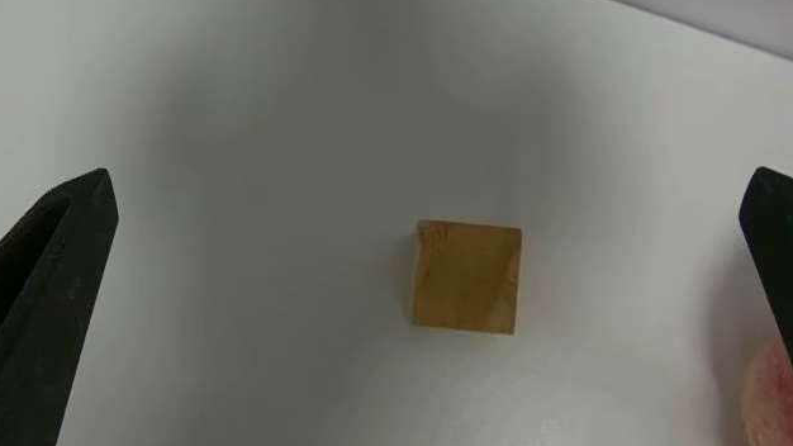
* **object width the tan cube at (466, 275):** 1.0in
